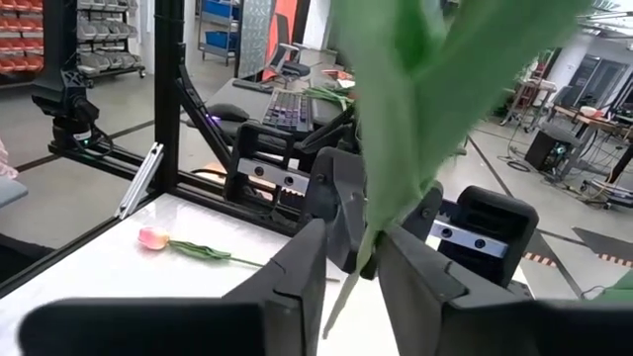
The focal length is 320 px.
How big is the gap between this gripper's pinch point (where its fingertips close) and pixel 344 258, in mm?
22

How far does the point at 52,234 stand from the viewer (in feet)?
5.174

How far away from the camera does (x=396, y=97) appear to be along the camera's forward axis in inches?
2.88

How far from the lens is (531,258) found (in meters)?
2.521

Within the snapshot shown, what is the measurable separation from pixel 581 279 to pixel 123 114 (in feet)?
13.670

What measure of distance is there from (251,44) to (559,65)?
4.616m

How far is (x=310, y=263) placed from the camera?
7.3 cm

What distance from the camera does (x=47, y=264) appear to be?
444 millimetres

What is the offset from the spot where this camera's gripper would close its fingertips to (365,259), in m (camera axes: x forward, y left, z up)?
(0.006, -0.005, -0.010)

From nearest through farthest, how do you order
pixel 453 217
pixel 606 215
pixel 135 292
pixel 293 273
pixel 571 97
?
pixel 293 273, pixel 453 217, pixel 135 292, pixel 606 215, pixel 571 97

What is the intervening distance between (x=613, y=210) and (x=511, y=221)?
5.207 metres

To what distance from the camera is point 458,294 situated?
5.9 cm

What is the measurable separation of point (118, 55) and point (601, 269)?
17.675 ft

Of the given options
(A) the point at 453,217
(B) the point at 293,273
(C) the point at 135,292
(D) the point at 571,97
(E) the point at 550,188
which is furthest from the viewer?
(D) the point at 571,97

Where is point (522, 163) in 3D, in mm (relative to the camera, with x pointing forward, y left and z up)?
(4742, -3015, 254)

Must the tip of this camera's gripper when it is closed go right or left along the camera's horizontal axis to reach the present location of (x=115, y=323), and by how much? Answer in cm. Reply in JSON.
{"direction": "left", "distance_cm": 3.3}

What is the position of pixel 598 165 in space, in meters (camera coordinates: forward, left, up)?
(4.357, -3.826, 0.208)

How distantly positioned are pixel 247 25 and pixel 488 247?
4011mm

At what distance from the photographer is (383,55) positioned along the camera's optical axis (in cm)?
7.1

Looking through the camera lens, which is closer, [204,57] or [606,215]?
[606,215]

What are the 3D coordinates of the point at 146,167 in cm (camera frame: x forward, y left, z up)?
(59.1, 32.3, 2.4)

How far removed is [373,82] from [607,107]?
5.985m

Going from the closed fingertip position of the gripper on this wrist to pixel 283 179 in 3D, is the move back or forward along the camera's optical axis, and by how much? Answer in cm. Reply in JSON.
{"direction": "forward", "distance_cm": 10.1}

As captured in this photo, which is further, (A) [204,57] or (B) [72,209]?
(A) [204,57]

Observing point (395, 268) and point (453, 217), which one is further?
point (453, 217)

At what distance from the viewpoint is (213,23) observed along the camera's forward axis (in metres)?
4.936

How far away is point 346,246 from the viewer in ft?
0.427
